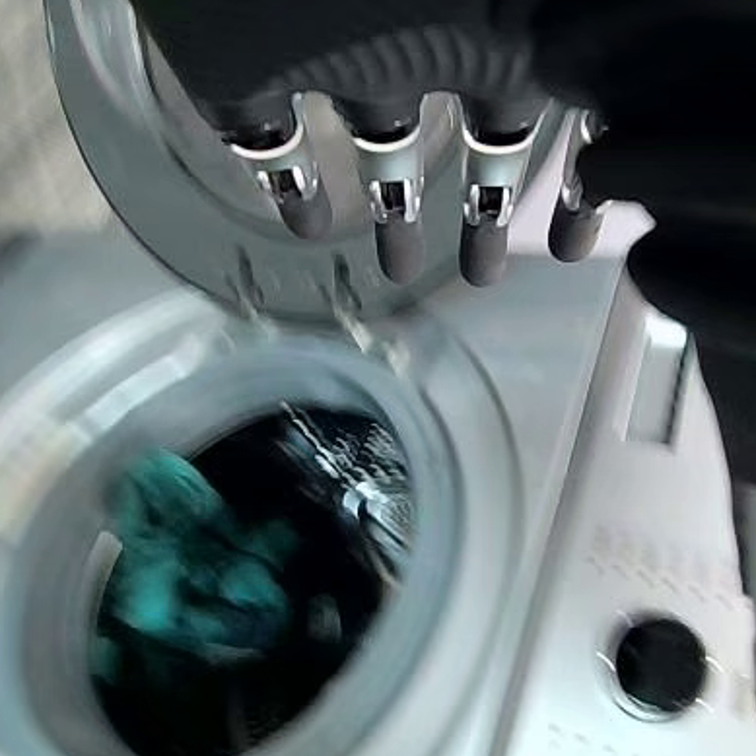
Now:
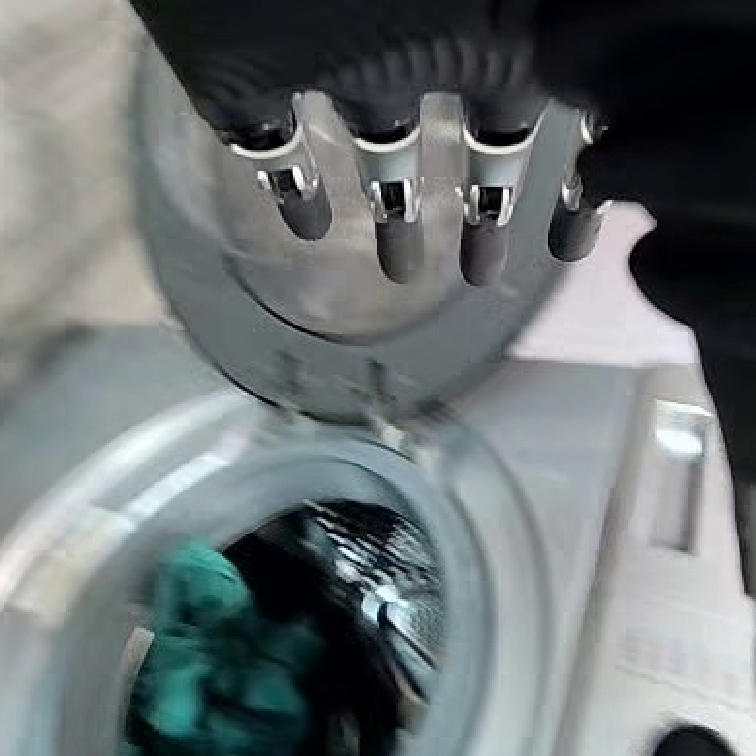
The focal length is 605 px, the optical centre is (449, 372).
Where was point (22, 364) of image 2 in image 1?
out of view
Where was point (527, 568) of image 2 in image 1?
[500, 466]
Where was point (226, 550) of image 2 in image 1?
[195, 457]
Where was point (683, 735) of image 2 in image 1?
[652, 627]
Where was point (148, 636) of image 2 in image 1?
[115, 540]
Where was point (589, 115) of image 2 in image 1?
on the gripper
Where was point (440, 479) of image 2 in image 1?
[412, 380]
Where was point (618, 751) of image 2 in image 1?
[585, 640]
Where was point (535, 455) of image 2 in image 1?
[509, 353]
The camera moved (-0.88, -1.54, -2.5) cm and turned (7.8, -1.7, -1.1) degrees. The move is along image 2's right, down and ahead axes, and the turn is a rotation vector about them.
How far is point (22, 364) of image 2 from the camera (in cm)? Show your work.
Match in image 1: out of view, so can't triangulate
Depth ≈ 62.8 cm
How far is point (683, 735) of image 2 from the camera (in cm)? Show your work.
Match in image 1: (652, 627)
Lens distortion: small
With the camera's turn undone = (652, 627) rotated by (-7.8, 1.7, 1.1) degrees = (682, 739)
Parallax in y = 739 − 735 = 4 px, too small to triangulate
Depth ≈ 30.3 cm
